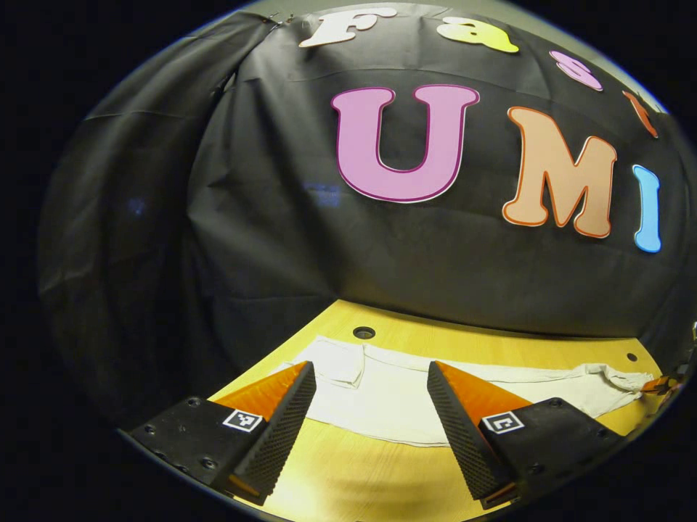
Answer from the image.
[INFO] estimated depth of the spot at pixel (x=340, y=328): 532mm.
[INFO] depth reading for the spot at pixel (x=321, y=367): 395mm.
[INFO] the spot at pixel (x=206, y=249) z distance from camera: 604mm.
[INFO] measured distance the spot at pixel (x=340, y=328) to the spot at pixel (x=206, y=249): 467mm.
[INFO] deeper of the spot at pixel (x=403, y=206) and the spot at pixel (x=286, y=403): The spot at pixel (x=403, y=206).
[INFO] the spot at pixel (x=372, y=143) distance to camera: 411mm.
